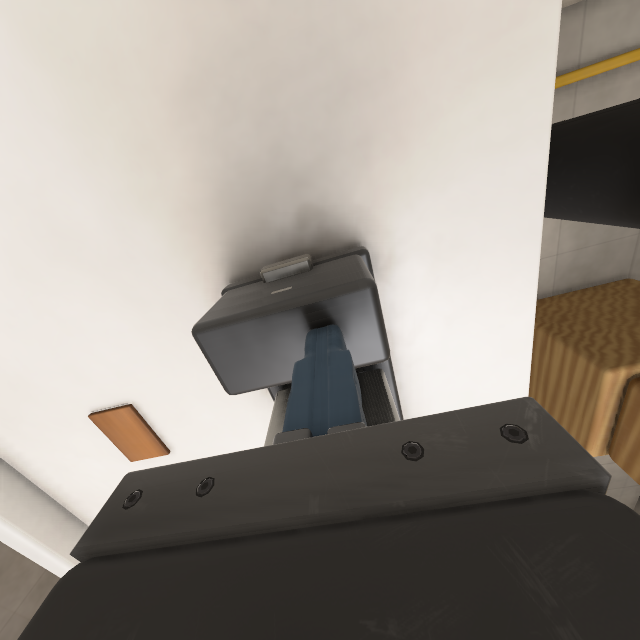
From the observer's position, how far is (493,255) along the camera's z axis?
0.732 ft

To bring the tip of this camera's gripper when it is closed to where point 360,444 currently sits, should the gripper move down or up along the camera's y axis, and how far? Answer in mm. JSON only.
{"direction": "down", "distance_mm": 17}

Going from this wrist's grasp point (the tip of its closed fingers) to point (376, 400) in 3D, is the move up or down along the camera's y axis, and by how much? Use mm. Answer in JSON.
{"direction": "down", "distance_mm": 54}

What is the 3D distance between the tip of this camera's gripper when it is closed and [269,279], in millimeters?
73

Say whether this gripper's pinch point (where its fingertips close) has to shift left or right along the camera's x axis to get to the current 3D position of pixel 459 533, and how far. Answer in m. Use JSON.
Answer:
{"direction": "right", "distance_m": 0.018}

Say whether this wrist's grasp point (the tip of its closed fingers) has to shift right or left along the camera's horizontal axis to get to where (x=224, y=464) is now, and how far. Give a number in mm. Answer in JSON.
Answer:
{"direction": "left", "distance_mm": 29}

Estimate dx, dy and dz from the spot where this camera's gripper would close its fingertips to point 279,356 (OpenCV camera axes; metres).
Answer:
(-0.029, 0.010, 0.006)

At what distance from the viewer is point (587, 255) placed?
106.0 cm

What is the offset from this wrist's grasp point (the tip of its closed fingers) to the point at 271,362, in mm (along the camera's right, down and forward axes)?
(-35, 14, 9)

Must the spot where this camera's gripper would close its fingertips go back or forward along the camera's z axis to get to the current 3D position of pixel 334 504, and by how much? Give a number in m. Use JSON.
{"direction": "back", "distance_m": 0.103}

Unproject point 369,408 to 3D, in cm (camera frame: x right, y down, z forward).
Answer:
(4.0, 7.1, 20.6)

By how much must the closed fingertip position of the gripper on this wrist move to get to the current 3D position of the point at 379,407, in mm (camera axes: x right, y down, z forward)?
(43, 57, 50)

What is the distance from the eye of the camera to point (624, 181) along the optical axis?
1.083ft

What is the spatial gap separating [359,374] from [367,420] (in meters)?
0.06

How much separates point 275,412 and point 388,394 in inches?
3.99

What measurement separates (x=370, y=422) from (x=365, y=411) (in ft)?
0.04

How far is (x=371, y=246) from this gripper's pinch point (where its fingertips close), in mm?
109

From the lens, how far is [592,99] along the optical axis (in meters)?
0.84

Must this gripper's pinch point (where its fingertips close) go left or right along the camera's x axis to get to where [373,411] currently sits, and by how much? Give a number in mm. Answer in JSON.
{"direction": "right", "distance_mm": 38}

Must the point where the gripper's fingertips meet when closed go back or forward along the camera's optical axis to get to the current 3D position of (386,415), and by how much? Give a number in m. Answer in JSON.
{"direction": "forward", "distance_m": 0.041}
